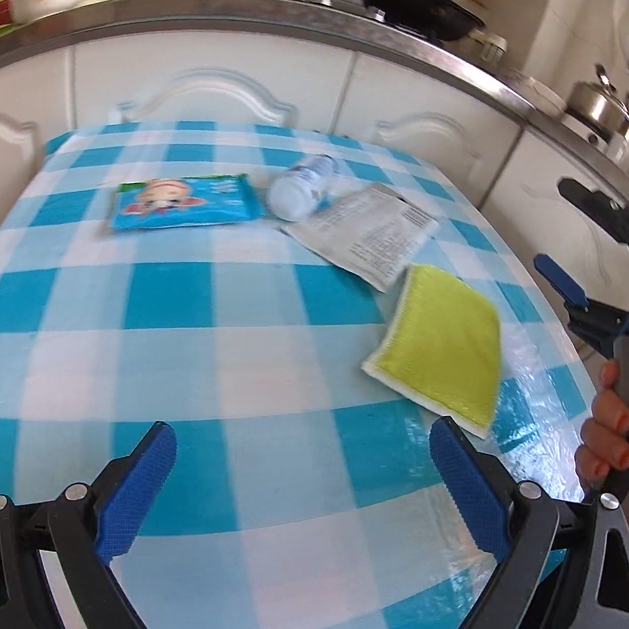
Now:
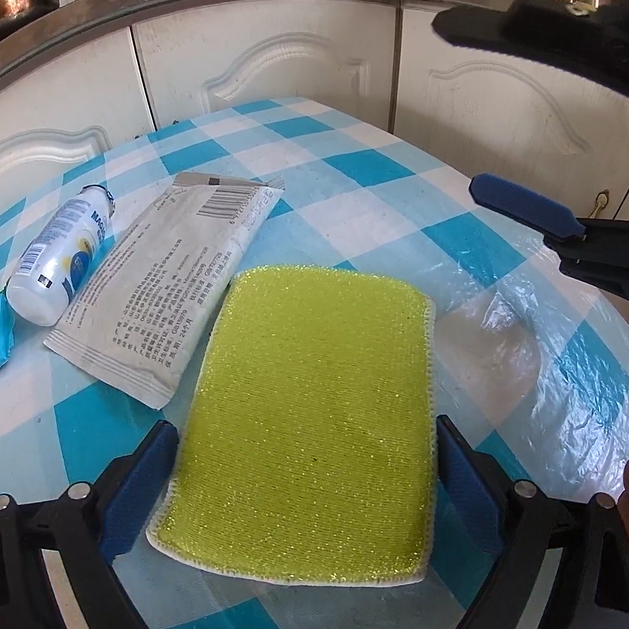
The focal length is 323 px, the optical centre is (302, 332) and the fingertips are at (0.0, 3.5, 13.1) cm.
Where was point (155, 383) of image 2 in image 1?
[377, 282]
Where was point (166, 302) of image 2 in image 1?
[386, 247]
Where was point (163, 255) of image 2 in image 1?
[383, 225]
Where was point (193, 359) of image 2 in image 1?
[397, 280]
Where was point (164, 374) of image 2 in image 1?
[384, 280]
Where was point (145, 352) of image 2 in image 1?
[372, 265]
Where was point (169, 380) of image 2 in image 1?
[386, 284]
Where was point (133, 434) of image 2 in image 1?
[358, 301]
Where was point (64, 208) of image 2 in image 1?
[321, 160]
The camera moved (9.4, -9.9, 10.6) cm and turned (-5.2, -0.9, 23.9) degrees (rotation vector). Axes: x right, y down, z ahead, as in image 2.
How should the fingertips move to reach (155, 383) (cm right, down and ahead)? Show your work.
Match in image 1: (377, 282)
Lens distortion: large, but it mostly cancels out here
Corrected for the turn = (377, 282) rotated by (5.2, 0.9, -23.9) degrees = (350, 224)
Parallax in x = 350 − 155 = 195 px
Pixels from centre = 350 − 302 = 48 px
Depth = (focal length × move right − pixels from centre × move ahead) ÷ parallax = (323 × 9.4 − 48 × 10.6) ÷ 195 = (3036.2 − 508.8) ÷ 195 = 2527.4 ÷ 195 = 13.0 cm
Right of the camera ≈ -6.4 cm
Down from the camera ≈ 2.2 cm
From the fingertips = (right, down, depth) − fingertips = (-6.4, 2.2, 13.0) − (0.0, 3.5, 13.1) = (-6.4, -1.3, -0.1) cm
Would closing now pinch that exact spot? no
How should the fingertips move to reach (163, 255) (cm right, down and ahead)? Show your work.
Match in image 1: (383, 225)
Lens distortion: too large to triangulate
Estimated depth ≈ 14.8 cm
Right of the camera ≈ -6.9 cm
Down from the camera ≈ -3.9 cm
From the fingertips = (right, down, depth) − fingertips = (-6.9, -3.9, 14.8) − (0.0, 3.5, 13.1) = (-6.9, -7.4, 1.7) cm
Would closing now pinch that exact spot? no
